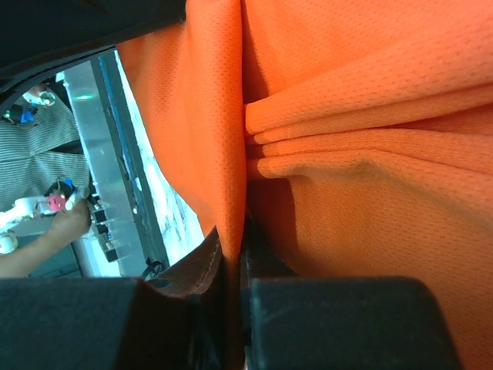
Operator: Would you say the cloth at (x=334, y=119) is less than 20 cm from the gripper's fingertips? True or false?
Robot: True
